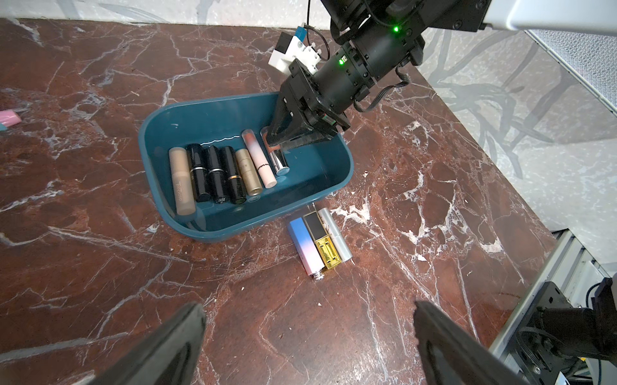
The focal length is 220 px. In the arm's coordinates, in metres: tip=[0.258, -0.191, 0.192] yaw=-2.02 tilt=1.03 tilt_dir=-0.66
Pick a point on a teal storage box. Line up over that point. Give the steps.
Teal storage box: pixel (267, 216)
Where the gripper would land: (254, 321)
Offset right in the picture: about -0.004 m
Offset up in the picture: about 0.092 m
Picture right, in the arm's axes = (cos(yaw), sin(yaw)) = (cos(-2.02), sin(-2.02)) = (-0.434, -0.901)
Picture up, in the arm's axes = (-sin(yaw), cos(yaw)) = (0.901, -0.434)
Move = offset right * picture right + offset up * picture up = -0.004 * (-0.434, -0.901) + 0.092 * (0.901, -0.434) = (0.085, -0.036) m
New position = tip + move = (0.258, -0.191) + (0.085, -0.036) = (0.343, -0.227) m
Distance to move = sqrt(0.085^2 + (-0.036)^2) = 0.092 m
Lined up before the move (within 0.02 m)? 0.092 >= 0.02, so no
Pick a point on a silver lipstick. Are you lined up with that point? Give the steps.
Silver lipstick: pixel (279, 161)
Where the gripper would land: (254, 321)
Offset right in the picture: about 0.011 m
Offset up in the picture: about 0.195 m
Picture right, in the arm's axes = (cos(yaw), sin(yaw)) = (cos(-2.02), sin(-2.02)) = (-0.434, -0.901)
Picture up, in the arm's axes = (-sin(yaw), cos(yaw)) = (0.901, -0.434)
Move = offset right * picture right + offset up * picture up = 0.011 * (-0.434, -0.901) + 0.195 * (0.901, -0.434) = (0.171, -0.095) m
New position = tip + move = (0.258, -0.191) + (0.171, -0.095) = (0.429, -0.286) m
Distance to move = sqrt(0.171^2 + (-0.095)^2) = 0.196 m
Lined up (within 0.02 m)? 0.196 >= 0.02, so no
